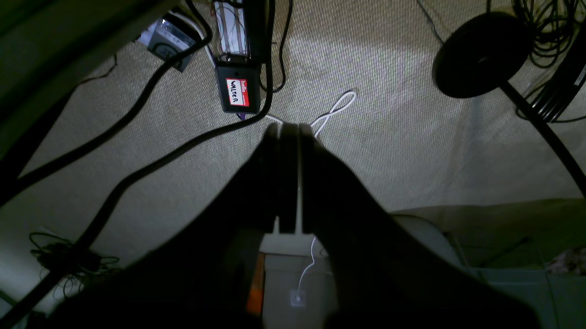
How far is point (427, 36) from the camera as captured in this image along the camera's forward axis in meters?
0.472

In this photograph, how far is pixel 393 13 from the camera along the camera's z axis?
0.444m

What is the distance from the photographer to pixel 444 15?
44.7 cm

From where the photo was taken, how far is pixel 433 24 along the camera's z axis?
1.499 feet

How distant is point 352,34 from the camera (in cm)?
46.5
